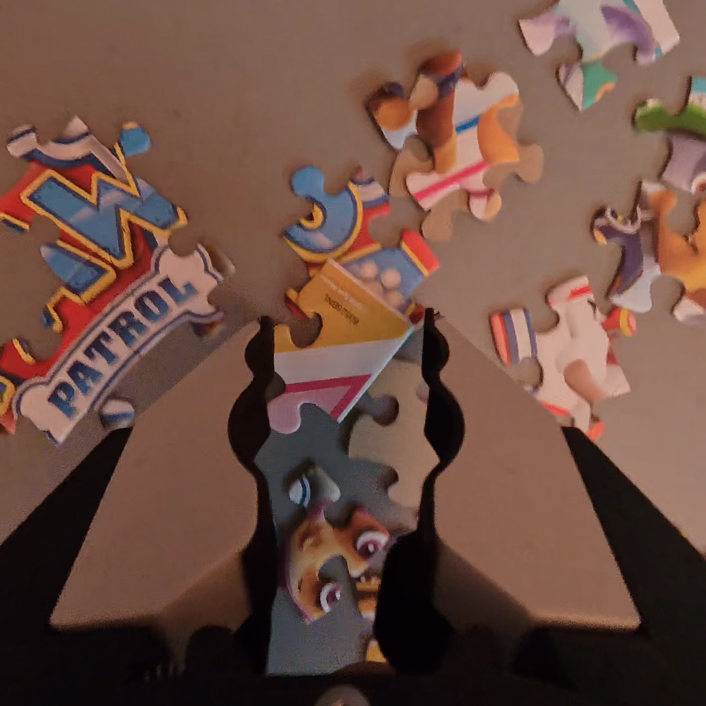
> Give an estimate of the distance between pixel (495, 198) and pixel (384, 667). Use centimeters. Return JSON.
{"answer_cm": 15.2}
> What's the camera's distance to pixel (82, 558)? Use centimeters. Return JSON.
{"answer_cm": 6.7}
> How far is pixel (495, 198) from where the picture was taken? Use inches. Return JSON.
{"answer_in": 6.2}
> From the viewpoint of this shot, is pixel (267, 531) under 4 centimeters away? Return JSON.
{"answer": false}
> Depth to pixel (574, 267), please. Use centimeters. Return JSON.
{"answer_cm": 16.2}
